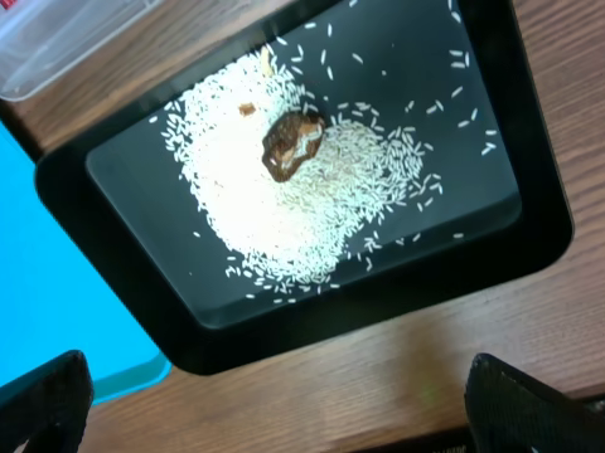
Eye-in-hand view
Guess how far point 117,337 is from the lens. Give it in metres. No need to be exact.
0.34 metres.

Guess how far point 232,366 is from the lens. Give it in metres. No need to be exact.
0.30 metres.

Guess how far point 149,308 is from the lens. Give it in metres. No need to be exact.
0.29 metres.

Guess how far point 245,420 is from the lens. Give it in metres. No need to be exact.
0.38 metres.

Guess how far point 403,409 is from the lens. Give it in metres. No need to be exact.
0.35 metres.

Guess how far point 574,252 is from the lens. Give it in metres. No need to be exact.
0.27 metres.

